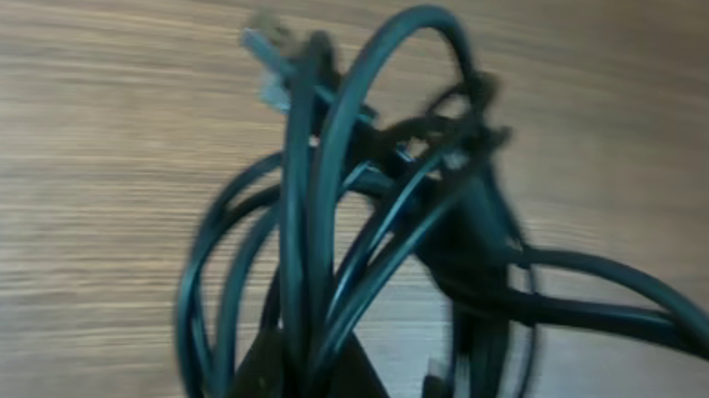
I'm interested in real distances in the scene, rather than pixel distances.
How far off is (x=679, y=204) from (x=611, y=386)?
0.147 metres

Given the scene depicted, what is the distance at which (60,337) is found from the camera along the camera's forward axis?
0.250 m

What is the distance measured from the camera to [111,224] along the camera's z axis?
0.268m

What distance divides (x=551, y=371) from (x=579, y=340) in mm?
29

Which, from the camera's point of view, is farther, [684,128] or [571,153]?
[684,128]

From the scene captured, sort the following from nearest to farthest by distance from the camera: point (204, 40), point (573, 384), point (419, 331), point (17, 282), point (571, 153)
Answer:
1. point (17, 282)
2. point (204, 40)
3. point (419, 331)
4. point (573, 384)
5. point (571, 153)

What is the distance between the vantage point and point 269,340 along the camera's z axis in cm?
8.9

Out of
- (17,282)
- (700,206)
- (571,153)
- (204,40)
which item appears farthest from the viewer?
(700,206)

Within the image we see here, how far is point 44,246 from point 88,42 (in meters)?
0.102

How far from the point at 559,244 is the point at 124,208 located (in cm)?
26.0

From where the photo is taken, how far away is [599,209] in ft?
1.320

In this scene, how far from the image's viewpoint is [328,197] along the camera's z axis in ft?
0.303

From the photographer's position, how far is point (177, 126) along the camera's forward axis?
0.290 meters

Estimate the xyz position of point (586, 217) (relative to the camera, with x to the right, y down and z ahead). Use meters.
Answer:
(0.150, 0.011, 0.396)

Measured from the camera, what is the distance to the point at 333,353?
0.085 meters

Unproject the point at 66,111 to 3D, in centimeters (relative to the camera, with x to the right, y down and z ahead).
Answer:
(-13.7, -4.1, 26.8)

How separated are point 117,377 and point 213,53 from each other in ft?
0.544

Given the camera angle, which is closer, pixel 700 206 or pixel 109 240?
pixel 109 240

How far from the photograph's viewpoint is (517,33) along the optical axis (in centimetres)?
40.6

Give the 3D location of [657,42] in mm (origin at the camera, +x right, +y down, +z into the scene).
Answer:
(236, -123, 469)

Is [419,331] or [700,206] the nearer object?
[419,331]

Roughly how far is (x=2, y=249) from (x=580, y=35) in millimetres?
394

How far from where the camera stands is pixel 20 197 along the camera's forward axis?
0.829ft
